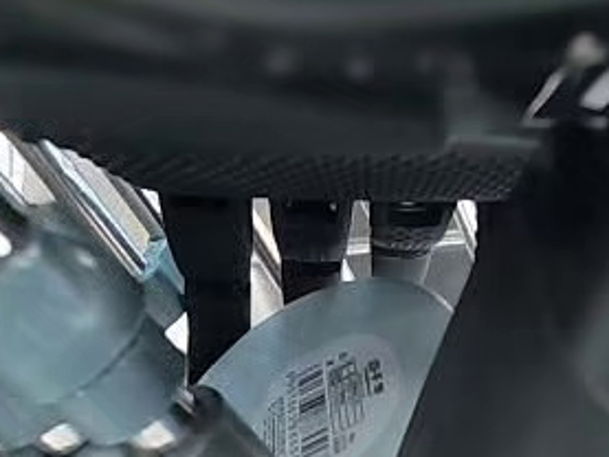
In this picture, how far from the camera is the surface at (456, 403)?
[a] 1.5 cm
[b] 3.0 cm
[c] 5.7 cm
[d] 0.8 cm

c

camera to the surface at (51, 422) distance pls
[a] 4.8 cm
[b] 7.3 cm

b

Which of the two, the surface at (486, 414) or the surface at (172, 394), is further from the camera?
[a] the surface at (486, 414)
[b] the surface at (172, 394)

b

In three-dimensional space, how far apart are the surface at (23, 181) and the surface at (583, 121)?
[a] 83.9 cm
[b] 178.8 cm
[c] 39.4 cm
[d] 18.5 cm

d

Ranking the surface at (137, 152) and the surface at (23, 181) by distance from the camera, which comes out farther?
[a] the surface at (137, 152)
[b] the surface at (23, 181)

b

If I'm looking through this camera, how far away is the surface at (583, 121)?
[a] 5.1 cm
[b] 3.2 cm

a

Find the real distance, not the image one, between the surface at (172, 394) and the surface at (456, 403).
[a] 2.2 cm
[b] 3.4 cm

b

